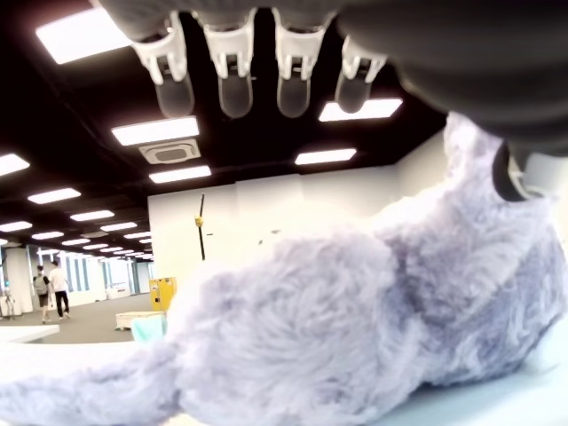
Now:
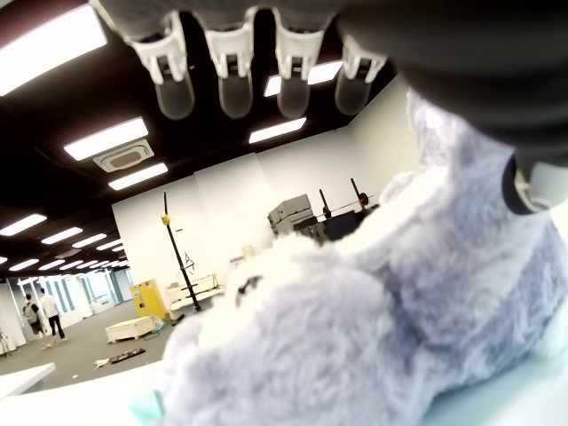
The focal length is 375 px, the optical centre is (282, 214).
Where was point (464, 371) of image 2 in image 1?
[456, 356]
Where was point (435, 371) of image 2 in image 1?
[428, 347]
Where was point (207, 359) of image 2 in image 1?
[221, 276]
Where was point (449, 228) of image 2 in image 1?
[455, 205]
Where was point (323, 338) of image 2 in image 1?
[329, 269]
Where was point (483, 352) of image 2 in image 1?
[476, 342]
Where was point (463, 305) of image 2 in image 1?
[461, 278]
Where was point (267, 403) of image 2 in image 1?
[267, 318]
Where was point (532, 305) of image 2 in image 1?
[529, 307]
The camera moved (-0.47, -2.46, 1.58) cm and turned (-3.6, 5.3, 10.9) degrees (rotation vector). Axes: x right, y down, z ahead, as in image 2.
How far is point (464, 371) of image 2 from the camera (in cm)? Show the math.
In image 1: (456, 356)
Lens distortion: too large to triangulate
Depth by eye ≈ 11.7 cm
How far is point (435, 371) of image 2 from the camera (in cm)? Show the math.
In image 1: (428, 347)
Lens distortion: too large to triangulate
Depth by eye ≈ 11.3 cm
